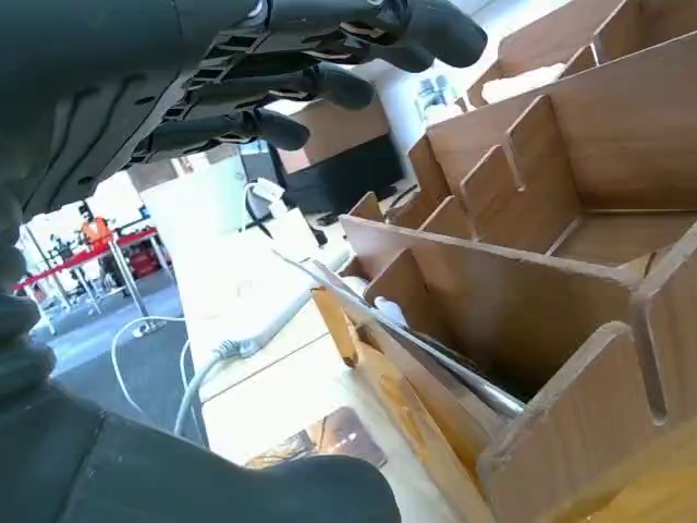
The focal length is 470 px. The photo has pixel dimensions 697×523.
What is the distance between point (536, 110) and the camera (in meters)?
0.18

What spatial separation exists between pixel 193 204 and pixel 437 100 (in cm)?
87.3

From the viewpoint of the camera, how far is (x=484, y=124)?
0.722 feet

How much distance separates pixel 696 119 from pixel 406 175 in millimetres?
889

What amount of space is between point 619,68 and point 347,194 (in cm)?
82.7

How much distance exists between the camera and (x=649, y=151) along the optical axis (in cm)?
16.2

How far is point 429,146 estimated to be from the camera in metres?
0.27

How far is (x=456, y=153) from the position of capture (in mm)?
249

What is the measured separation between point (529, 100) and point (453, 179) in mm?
78

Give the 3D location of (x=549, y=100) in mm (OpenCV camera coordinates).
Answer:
(80, -64, 184)

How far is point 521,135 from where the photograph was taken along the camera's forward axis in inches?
7.20

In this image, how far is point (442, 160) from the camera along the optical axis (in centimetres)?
26.4

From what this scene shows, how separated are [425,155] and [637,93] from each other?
0.12 metres

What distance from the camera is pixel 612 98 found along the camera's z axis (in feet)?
0.54

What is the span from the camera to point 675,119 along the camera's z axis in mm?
150

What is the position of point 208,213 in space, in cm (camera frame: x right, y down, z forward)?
(-41.6, -14.4, 142.2)

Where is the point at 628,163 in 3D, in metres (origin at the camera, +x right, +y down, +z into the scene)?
(0.105, -0.036, 0.170)
